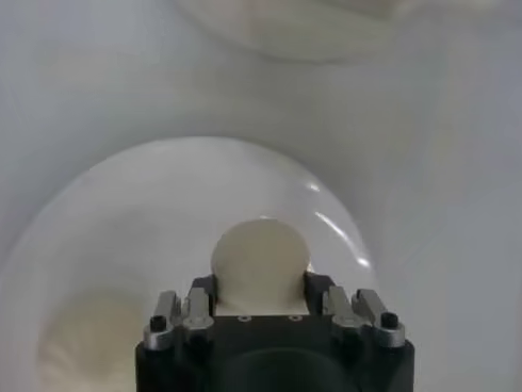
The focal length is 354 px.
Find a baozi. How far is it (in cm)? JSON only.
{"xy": [261, 261], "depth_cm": 22.6}
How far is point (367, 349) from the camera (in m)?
0.146
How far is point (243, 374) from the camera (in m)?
0.126
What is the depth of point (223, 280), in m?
0.222
